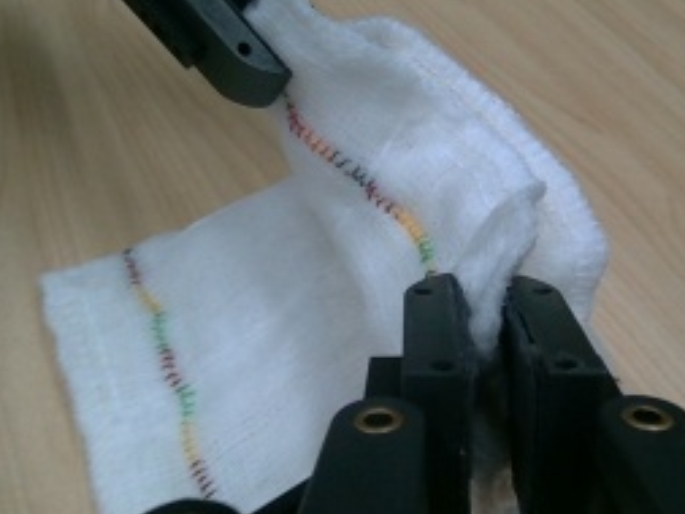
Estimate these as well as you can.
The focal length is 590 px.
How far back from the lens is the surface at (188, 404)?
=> Roughly 18.2 centimetres.
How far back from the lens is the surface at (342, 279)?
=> Roughly 19.8 centimetres.
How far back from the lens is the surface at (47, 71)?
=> Roughly 28.0 centimetres.
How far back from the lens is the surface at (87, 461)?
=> Roughly 17.4 centimetres.
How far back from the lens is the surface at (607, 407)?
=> Roughly 6.5 centimetres.
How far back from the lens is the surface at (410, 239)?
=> Roughly 12.6 centimetres.
